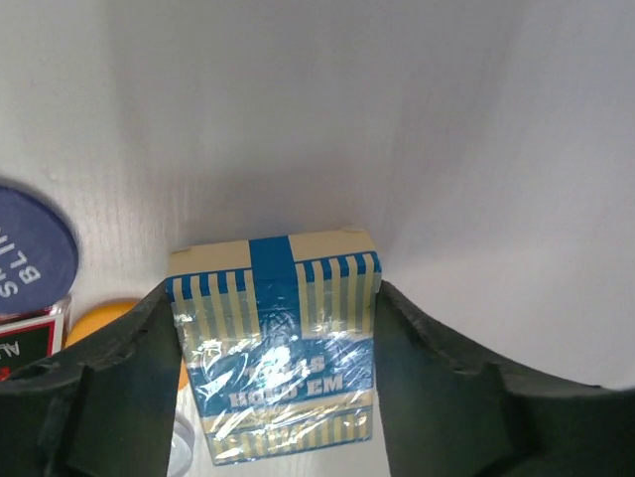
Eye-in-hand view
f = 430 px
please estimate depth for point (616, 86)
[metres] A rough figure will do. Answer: 0.14
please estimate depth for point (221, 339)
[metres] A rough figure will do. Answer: 0.13
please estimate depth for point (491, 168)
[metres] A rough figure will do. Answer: 0.15
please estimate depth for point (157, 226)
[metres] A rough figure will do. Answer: 0.14
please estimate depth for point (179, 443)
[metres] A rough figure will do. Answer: 0.19
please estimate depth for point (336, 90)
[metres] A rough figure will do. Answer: 0.12
